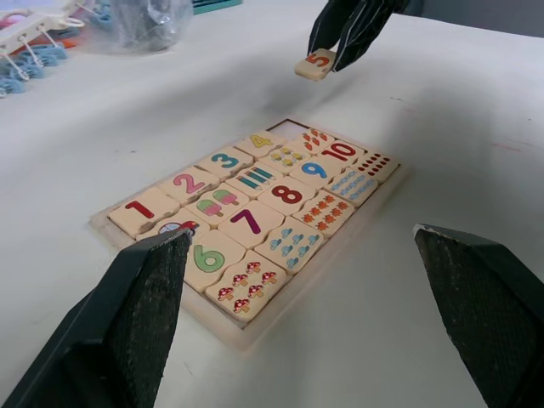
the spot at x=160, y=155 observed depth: 26.2 cm.
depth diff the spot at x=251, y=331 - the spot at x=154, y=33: -27.0 cm.
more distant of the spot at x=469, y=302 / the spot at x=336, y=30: The spot at x=336, y=30.
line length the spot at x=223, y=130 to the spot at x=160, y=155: 6.4 cm.
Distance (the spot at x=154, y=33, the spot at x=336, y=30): 25.9 cm.
